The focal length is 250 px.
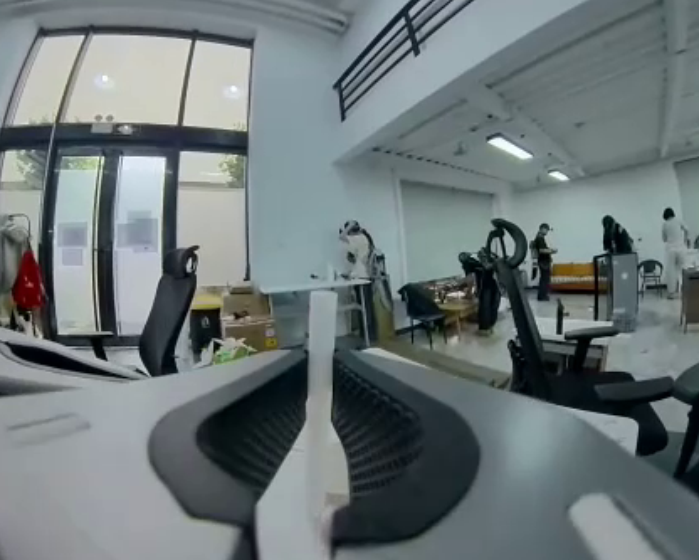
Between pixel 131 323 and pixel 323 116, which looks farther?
pixel 323 116

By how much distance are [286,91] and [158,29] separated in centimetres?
229.5

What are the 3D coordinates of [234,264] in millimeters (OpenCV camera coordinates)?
(-1422, -154, 2953)

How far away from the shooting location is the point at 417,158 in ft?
12.949

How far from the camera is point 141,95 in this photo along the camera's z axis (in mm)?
2036

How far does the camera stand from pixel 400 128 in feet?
7.849

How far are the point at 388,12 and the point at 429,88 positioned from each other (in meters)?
1.691

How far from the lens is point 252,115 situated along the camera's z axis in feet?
8.610

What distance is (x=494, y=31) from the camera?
43.74 inches

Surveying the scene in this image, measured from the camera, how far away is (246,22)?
88.43 inches

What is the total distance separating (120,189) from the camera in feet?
7.125

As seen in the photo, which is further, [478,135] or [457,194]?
[457,194]

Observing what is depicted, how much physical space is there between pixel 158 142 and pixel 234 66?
1.617 meters

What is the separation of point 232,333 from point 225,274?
111.6 centimetres

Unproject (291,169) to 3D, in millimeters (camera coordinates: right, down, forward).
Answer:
(-731, -1404, 2952)

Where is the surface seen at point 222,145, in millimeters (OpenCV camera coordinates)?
(-1628, -1690, 2690)

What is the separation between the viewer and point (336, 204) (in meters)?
3.308

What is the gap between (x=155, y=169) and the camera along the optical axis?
2.361 m

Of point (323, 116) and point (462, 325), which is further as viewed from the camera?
point (462, 325)

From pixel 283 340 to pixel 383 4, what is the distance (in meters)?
4.363

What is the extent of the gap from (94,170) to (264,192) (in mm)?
2190
